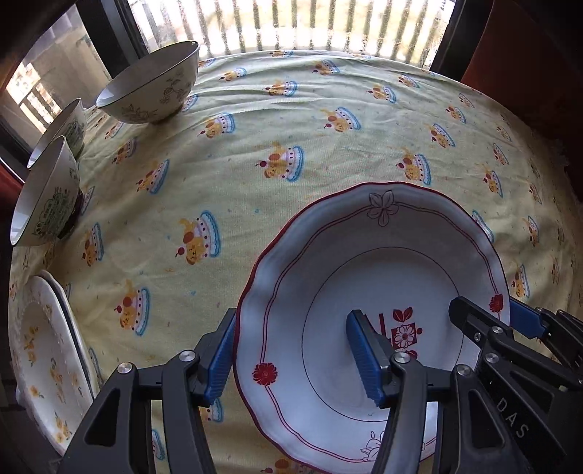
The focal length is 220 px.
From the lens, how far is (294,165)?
165mm

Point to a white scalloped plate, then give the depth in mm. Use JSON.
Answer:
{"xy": [383, 263], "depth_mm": 128}

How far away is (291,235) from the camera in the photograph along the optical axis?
11.0 cm

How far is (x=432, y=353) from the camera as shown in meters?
0.114

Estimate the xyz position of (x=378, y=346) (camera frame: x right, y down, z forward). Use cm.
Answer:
(3.6, 3.9, 8.4)

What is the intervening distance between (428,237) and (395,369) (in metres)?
0.088

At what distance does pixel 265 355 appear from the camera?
0.099 metres

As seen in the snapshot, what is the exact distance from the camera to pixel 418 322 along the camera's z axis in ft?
0.396

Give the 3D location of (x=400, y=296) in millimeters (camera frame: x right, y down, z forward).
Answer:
(65, 26, 125)

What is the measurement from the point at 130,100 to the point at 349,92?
222mm

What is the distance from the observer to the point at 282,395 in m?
0.095

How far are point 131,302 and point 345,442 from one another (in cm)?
17.2

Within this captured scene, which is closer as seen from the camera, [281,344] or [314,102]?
[281,344]

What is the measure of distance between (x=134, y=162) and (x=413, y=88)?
34.8 centimetres

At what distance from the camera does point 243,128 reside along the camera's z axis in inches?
6.98

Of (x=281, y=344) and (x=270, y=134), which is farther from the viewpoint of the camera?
(x=270, y=134)

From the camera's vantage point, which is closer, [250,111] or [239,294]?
[239,294]

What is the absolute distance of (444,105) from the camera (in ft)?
0.656

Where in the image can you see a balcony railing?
[310,22]
